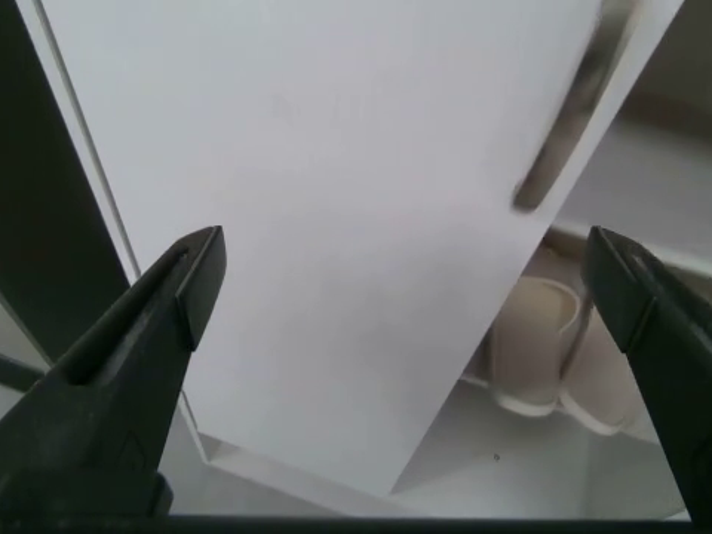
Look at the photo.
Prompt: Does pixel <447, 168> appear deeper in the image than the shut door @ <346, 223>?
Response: No

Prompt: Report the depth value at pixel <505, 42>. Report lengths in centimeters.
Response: 19.4 cm

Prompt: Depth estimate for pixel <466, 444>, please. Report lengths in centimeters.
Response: 70.7 cm

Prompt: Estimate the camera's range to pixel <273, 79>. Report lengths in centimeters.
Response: 23.2 cm

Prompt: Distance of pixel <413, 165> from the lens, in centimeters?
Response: 24.4 cm

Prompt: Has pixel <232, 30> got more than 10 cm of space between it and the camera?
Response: Yes

